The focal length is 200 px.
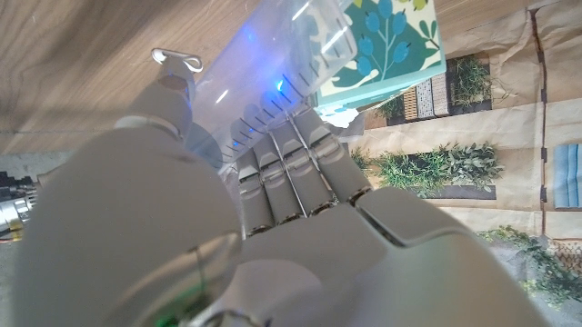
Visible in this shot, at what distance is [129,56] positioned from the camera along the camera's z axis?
0.866 feet

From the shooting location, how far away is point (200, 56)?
0.987 ft

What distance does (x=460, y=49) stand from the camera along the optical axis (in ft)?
1.50

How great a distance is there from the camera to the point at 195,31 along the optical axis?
0.809 feet

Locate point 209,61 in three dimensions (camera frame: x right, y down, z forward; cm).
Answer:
(-12.1, -15.5, 32.0)

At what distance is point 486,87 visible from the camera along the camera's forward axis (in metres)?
0.44

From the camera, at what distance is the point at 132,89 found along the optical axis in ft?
1.15

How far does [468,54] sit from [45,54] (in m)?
0.72

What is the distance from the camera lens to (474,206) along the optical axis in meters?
0.48

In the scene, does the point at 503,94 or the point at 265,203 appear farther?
the point at 503,94

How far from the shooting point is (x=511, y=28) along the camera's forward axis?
0.42 metres

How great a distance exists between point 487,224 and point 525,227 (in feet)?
0.19

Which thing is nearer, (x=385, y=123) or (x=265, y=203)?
(x=265, y=203)

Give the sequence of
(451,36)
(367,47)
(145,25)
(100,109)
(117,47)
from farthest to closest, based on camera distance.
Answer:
(451,36), (100,109), (117,47), (145,25), (367,47)

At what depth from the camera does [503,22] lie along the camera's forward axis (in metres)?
0.43

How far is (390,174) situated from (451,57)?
11.08 inches

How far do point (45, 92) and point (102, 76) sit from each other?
90 millimetres

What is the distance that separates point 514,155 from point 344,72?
0.52 metres

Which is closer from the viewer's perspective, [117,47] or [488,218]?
[117,47]

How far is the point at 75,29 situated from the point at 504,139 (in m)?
0.72

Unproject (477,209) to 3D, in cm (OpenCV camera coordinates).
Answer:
(44.8, 8.9, 47.5)

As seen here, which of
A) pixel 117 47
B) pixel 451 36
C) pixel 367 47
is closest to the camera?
pixel 367 47

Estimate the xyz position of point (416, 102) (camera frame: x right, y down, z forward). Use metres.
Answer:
(0.322, -0.151, 0.504)
